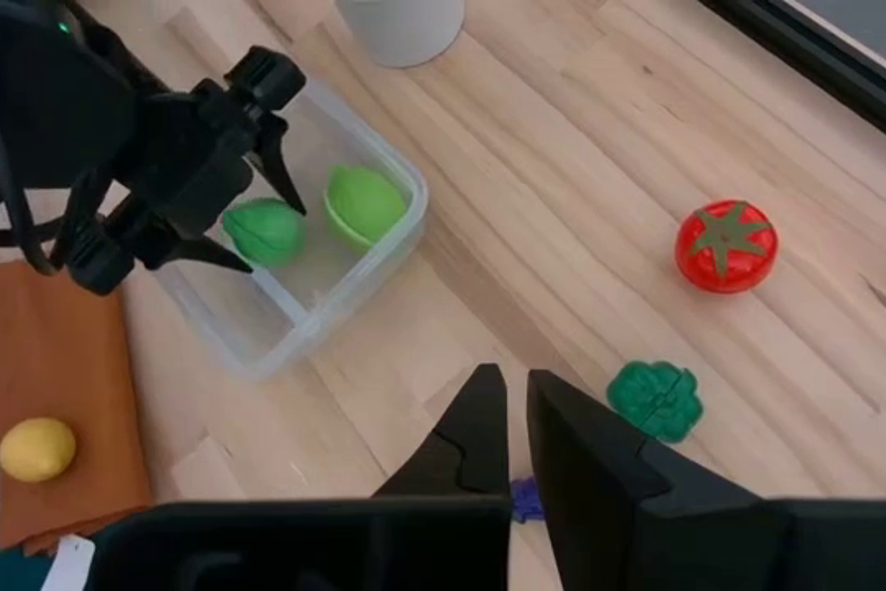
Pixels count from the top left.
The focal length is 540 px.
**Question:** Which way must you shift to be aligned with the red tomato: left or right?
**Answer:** Right.

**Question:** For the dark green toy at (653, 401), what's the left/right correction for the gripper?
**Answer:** Right: 9.3 cm.

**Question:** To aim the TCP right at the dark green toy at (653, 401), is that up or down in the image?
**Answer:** Down.

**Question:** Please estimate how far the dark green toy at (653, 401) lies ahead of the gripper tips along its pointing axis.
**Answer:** 14.9 cm.

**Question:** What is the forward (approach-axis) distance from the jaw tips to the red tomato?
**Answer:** 19.5 cm.

